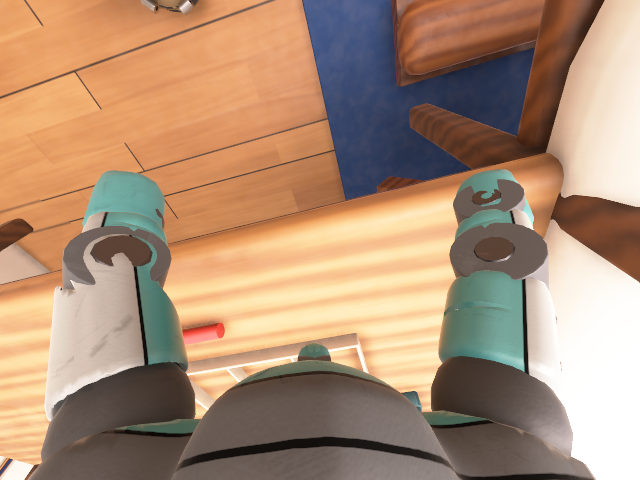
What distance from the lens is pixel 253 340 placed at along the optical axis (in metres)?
0.359

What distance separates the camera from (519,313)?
0.183ft

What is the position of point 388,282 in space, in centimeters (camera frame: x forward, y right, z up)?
(29.6, 8.2, -5.1)

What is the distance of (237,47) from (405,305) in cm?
94.5

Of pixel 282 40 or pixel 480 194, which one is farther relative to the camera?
pixel 282 40

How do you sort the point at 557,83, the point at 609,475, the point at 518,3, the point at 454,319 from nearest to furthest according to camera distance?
the point at 454,319
the point at 557,83
the point at 609,475
the point at 518,3

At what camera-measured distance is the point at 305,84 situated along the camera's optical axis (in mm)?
875

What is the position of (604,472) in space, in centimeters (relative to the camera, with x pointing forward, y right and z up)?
(50.5, 58.0, -47.4)

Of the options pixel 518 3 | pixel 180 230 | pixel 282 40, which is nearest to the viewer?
pixel 518 3

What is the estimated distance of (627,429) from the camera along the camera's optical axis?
0.349 m

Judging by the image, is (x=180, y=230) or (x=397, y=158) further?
(x=180, y=230)

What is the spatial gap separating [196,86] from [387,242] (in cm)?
95.8

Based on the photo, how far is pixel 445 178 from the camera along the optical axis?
25.8cm

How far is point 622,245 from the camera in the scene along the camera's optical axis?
188 mm

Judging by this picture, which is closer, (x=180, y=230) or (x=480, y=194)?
(x=480, y=194)

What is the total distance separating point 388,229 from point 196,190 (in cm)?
106.7

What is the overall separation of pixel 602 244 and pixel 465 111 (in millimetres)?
927

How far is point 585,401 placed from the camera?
315 mm

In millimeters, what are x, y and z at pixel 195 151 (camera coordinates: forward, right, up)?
(999, -502, 357)

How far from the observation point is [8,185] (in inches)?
41.66

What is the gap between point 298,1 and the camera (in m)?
0.750

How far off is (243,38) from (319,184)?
0.559 meters

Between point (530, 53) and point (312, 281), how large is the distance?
3.675 feet
